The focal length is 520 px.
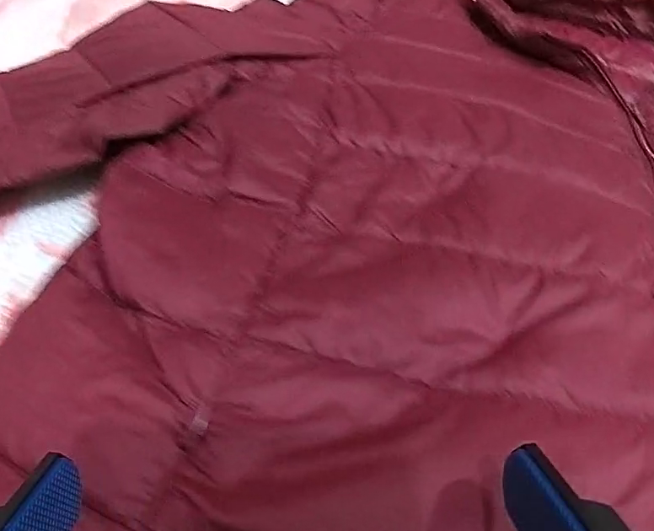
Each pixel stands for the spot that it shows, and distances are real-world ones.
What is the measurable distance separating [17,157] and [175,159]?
3.25 inches

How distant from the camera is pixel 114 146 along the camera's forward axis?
0.700ft

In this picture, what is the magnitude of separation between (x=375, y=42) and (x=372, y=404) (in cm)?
24.3

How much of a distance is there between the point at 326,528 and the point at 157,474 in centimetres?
4.9

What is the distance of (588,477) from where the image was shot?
12.3cm

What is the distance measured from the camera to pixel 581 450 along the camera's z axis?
0.129 metres

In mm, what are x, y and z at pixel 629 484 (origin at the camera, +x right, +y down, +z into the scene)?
(88, 60, 121)

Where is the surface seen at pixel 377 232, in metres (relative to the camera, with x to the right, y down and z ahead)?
(0.019, -0.013, 0.194)

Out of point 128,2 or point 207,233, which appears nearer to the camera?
point 207,233

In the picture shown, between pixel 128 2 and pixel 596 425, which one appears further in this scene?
pixel 128 2

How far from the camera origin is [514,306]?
0.169 meters

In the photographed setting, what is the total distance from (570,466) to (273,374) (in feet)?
0.299

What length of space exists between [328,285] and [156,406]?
6.9cm

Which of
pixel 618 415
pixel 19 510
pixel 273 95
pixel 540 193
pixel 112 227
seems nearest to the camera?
pixel 19 510

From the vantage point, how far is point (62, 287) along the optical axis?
166 millimetres

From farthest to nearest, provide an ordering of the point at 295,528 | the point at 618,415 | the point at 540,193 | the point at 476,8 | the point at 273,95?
the point at 476,8 → the point at 273,95 → the point at 540,193 → the point at 618,415 → the point at 295,528

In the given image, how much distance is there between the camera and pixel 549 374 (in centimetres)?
14.9

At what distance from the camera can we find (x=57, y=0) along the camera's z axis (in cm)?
36.1

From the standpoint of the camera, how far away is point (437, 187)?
213 mm

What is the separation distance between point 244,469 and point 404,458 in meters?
0.043

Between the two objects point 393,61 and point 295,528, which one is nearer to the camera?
point 295,528

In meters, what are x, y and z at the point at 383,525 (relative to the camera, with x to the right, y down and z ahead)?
(0.015, 0.063, 0.116)

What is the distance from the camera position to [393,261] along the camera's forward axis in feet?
0.599
